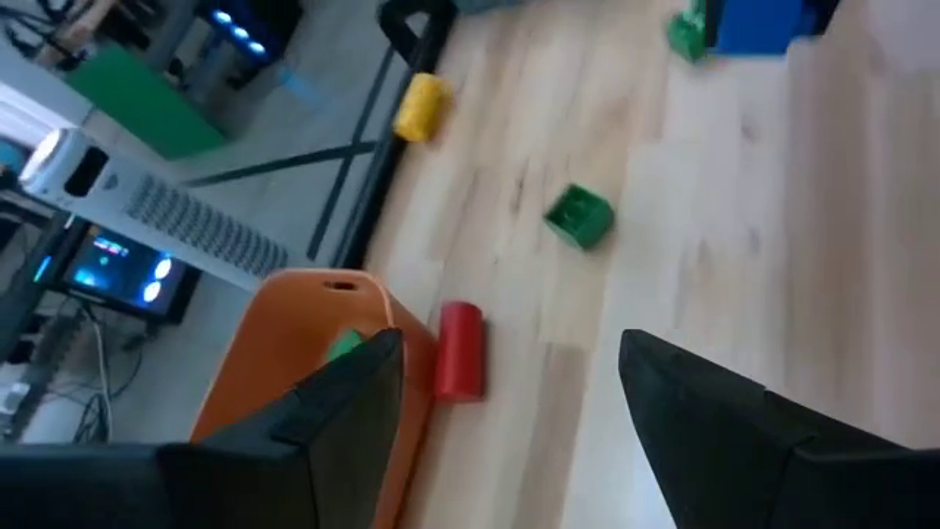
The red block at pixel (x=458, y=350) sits 12 in from the camera.
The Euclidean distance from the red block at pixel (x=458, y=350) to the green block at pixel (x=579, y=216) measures 5 in.
